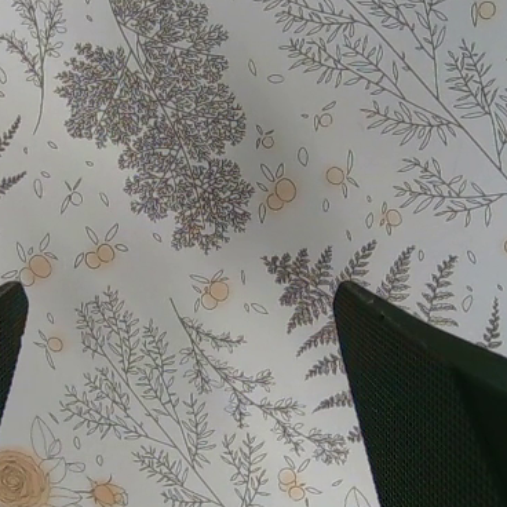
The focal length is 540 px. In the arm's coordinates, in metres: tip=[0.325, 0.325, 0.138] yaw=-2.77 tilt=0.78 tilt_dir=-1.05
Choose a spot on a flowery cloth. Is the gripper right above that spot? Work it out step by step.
Flowery cloth: pixel (175, 108)
Spot straight below the gripper: (217, 237)
Gap right in the picture ≈ -0.022 m
Gap up in the picture ≈ 0.063 m
Picture right, in the arm's axes = (cos(yaw), sin(yaw)) = (cos(-2.77), sin(-2.77)) = (-0.932, -0.363)
Picture up, in the arm's axes = (-sin(yaw), cos(yaw)) = (0.363, -0.932)
Move = gap right × picture right + gap up × picture up = -0.022 × (-0.932, -0.363) + 0.063 × (0.363, -0.932) = (0.043, -0.051) m
Goal = tip + move = (0.325, 0.325) + (0.043, -0.051) = (0.368, 0.274) m
Length of the move = √(0.043² + (-0.051)²) = 0.067 m
Lined up (within 0.02 m)? 0.067 ≥ 0.02, so no
